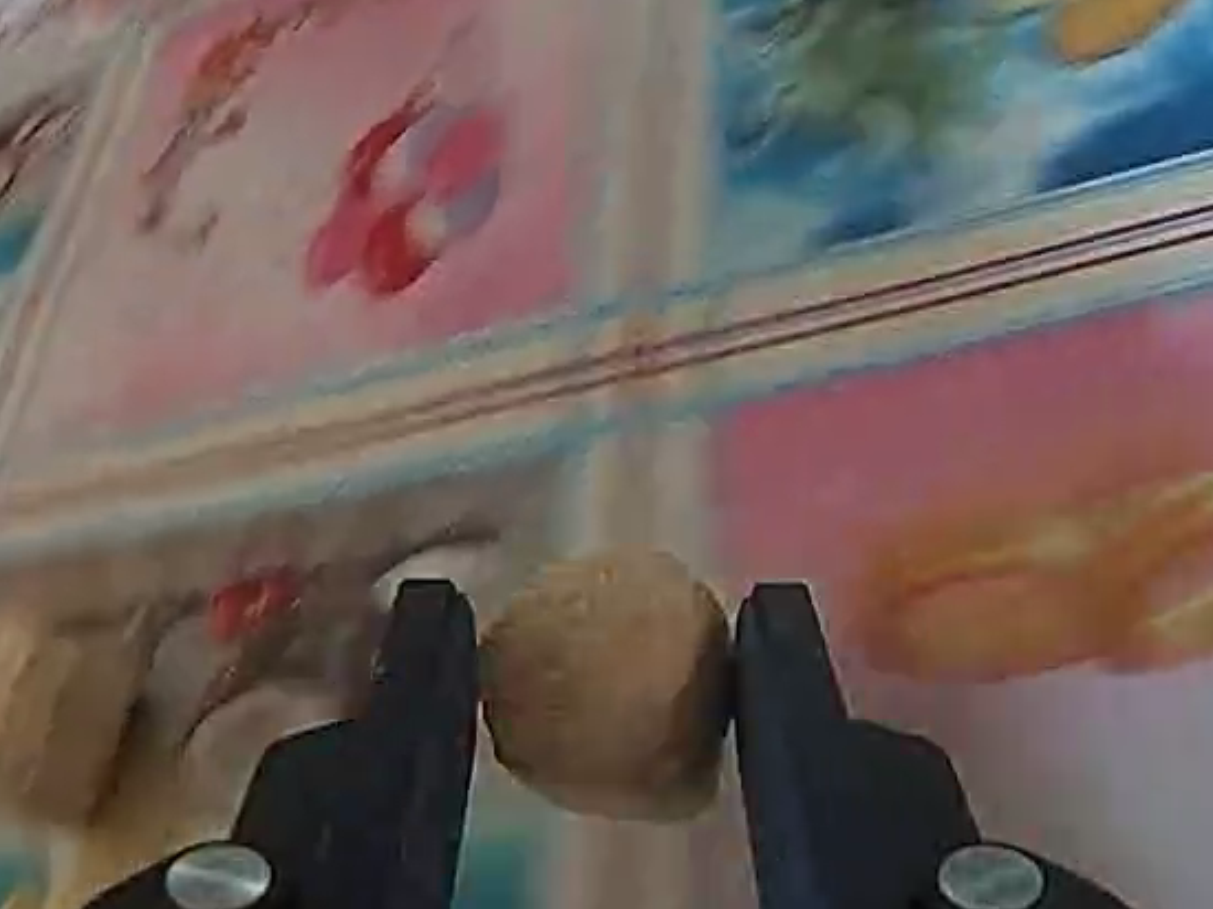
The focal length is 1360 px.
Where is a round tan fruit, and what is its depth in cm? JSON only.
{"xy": [609, 704], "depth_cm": 11.6}
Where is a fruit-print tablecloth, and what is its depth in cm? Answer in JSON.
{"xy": [1172, 16], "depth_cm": 18.2}
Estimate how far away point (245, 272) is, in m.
0.244
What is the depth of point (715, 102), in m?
0.213
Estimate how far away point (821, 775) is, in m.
0.095
